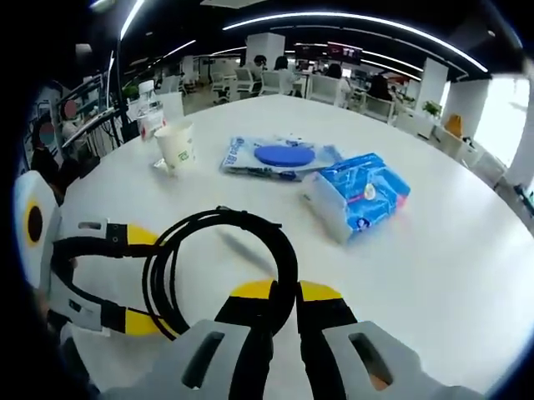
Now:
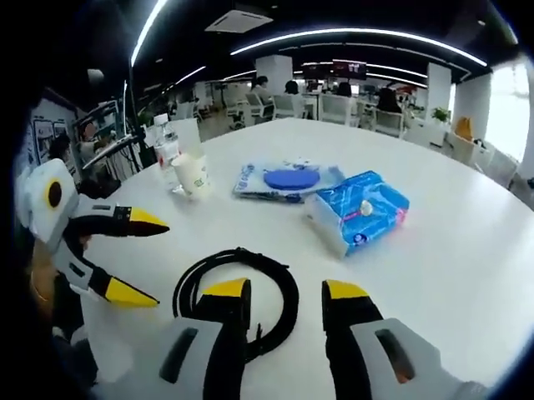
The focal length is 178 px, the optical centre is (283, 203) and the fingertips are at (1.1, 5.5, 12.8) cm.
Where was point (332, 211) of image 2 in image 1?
[337, 192]
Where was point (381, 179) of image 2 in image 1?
[383, 163]
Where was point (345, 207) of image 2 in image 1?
[349, 189]
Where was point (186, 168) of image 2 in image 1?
[170, 140]
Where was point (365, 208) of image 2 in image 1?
[369, 192]
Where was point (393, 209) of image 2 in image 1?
[394, 195]
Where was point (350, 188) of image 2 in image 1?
[354, 170]
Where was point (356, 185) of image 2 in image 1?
[361, 167]
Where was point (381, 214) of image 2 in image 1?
[383, 199]
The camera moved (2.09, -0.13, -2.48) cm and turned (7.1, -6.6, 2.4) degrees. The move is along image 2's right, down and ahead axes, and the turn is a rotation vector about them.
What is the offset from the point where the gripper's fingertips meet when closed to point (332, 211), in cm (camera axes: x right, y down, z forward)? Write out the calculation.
Match in image 1: (337, 192)
Lens distortion: small
Without the rotation = (337, 192) rotated by (-7.1, 6.6, -2.4) degrees = (360, 211)
Parallax in x = 360 - 332 = 28 px
Pixels from centre = 360 - 283 = 77 px
Depth = (focal length × move right - pixels from centre × move ahead) / parallax = (178 × 2.09 - 77 × (-2.48)) / 28 = (372.02 - (-190.96)) / 28 = 562.98 / 28 = 20.1 cm
Right of the camera = (x - centre x) × depth / focal length = (332 - 283) × 20.1 / 178 = 5.5 cm
Down from the camera = (y - centre y) × depth / focal length = (211 - 203) × 20.1 / 178 = 0.9 cm
Offset = (right, down, depth) - fingertips = (5.5, 0.9, 20.1) - (1.1, 5.5, 12.8) = (4.4, -4.6, 7.3) cm
If I closed now, would that point be between the fingertips? no
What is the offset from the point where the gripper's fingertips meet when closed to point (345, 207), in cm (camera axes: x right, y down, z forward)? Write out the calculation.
Match in image 1: (349, 189)
Lens distortion: small
Without the rotation = (349, 189) rotated by (-7.1, 6.6, -2.4) degrees = (373, 208)
Parallax in x = 373 - 345 = 28 px
Pixels from centre = 373 - 283 = 90 px
Depth = (focal length × move right - pixels from centre × move ahead) / parallax = (178 × 2.09 - 90 × (-2.48)) / 28 = (372.02 - (-223.2)) / 28 = 595.22 / 28 = 21.3 cm
Right of the camera ≈ 7.6 cm
Down from the camera ≈ 0.5 cm
Offset = (right, down, depth) - fingertips = (7.6, 0.5, 21.3) - (1.1, 5.5, 12.8) = (6.5, -5.0, 8.5) cm
If I closed now, would that point be between the fingertips? no
